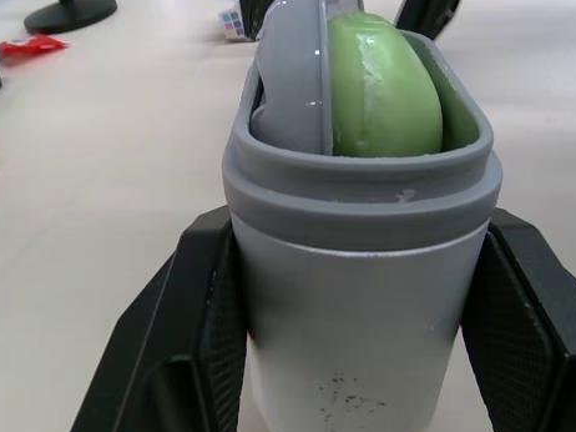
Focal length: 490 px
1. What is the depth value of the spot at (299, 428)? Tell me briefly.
Approximately 95 millimetres.
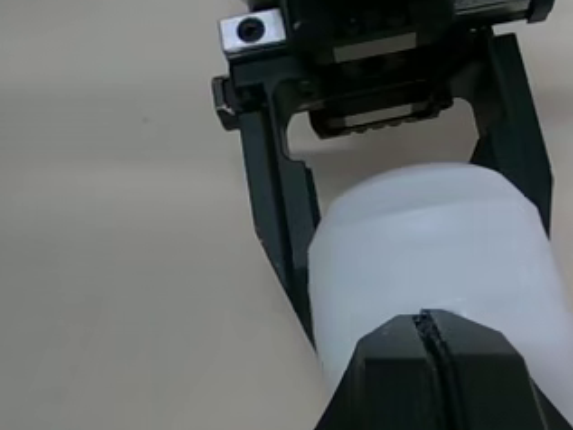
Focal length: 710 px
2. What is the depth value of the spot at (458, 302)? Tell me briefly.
Approximately 113 millimetres.
